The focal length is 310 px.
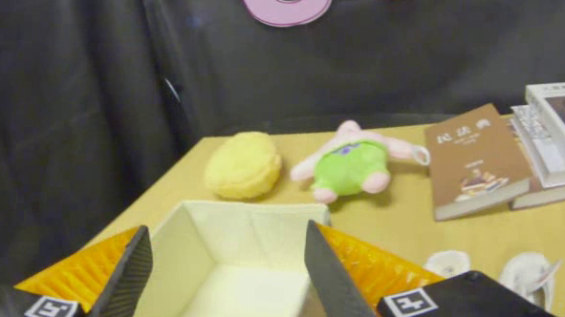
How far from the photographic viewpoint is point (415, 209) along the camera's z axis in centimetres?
49.8

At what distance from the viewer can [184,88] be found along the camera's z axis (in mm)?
998

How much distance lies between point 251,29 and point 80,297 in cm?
91.1

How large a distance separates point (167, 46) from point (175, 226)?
2.710ft

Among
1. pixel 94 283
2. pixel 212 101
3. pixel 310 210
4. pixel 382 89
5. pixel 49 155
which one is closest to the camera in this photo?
pixel 94 283

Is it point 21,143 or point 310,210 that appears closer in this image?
point 310,210

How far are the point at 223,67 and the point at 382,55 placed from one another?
1.636 feet

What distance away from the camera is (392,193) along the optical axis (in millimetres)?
550

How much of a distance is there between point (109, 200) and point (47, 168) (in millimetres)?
217

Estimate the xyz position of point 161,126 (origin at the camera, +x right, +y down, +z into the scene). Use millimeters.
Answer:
(-387, -111, 947)

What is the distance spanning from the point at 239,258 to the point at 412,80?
2.241ft

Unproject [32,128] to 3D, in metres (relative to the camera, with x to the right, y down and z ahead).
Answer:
(-0.607, -0.059, 0.592)

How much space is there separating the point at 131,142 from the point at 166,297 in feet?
2.22

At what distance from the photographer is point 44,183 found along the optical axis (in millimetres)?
615

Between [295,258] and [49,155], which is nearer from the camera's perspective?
[295,258]

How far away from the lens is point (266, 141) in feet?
2.06

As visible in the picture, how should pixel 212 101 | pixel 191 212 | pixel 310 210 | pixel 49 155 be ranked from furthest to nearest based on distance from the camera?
pixel 212 101 → pixel 49 155 → pixel 191 212 → pixel 310 210

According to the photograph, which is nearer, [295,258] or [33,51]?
[295,258]

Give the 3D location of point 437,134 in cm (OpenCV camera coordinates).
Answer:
(33.3, -4.5, 61.2)

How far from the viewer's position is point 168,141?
0.98 m

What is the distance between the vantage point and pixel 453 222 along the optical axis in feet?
1.46

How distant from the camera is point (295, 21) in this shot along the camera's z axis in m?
0.80

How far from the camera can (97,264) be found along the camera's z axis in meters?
0.10
